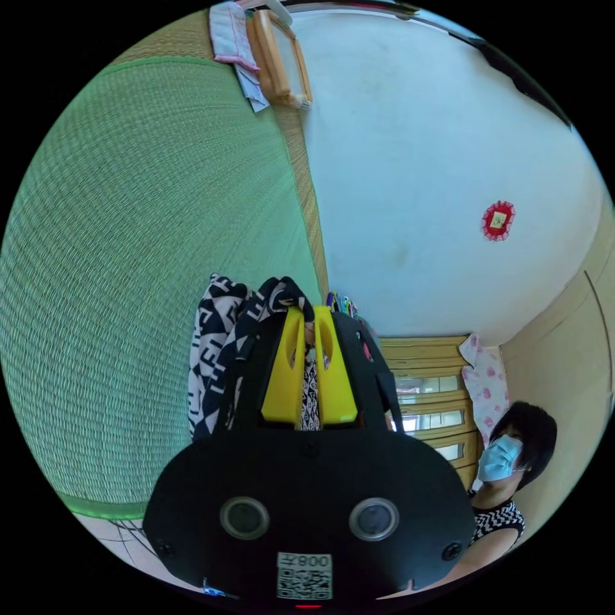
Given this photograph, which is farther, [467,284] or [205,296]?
[467,284]

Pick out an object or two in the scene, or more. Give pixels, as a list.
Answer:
- face mask (506, 458)
- green woven mat (141, 256)
- pale cloth (230, 35)

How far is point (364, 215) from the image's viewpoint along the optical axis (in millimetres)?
966

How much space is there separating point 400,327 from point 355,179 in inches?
68.53

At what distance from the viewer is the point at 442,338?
2.01 m

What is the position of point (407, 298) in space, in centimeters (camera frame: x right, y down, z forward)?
(91.2, -12.7, 155.3)

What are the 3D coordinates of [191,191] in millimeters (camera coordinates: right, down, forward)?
(-160, -161, 176)

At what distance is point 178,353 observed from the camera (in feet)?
0.58

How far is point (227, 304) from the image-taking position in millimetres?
218

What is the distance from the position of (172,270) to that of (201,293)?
2.26 inches

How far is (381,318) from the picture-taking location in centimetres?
190.2

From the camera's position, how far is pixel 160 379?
146 mm

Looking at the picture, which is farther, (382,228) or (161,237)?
(382,228)

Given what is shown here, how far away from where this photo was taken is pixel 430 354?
6.393 feet

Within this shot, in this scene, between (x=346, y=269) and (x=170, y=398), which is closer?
(x=170, y=398)

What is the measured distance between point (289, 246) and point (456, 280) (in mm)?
1495

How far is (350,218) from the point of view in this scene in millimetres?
1001

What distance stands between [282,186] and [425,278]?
133.8 cm
